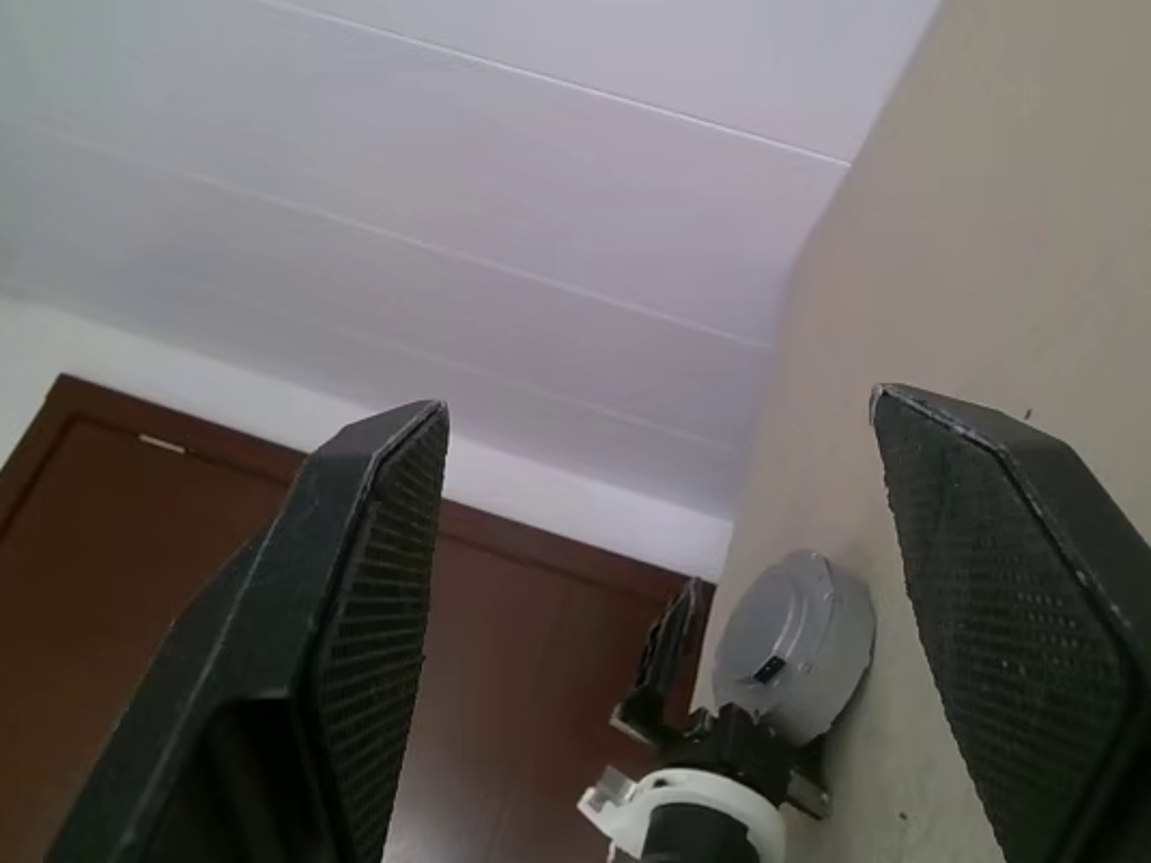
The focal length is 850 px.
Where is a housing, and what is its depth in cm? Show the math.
Location: (794, 631)
Edges: (759, 716), (840, 567)
Size in the image = √((840 − 759)² + (716 − 567)²) = 170 px
Actual size ≈ 7.7 cm
Depth = focal length × actual size ÷ size in the image = 850 × 7.7 ÷ 170 = 38.5 cm
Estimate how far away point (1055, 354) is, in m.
0.290
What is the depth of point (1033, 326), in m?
0.312
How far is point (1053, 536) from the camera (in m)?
0.066
